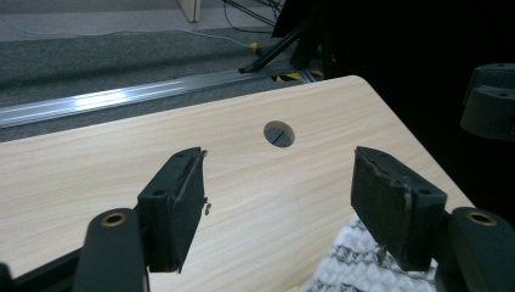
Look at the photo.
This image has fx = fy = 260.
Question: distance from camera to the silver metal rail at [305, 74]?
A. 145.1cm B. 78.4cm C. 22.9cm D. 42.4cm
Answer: A. 145.1cm

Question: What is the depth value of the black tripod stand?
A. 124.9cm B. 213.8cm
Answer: A. 124.9cm

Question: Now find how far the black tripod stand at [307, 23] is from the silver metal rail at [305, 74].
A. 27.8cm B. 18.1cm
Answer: A. 27.8cm

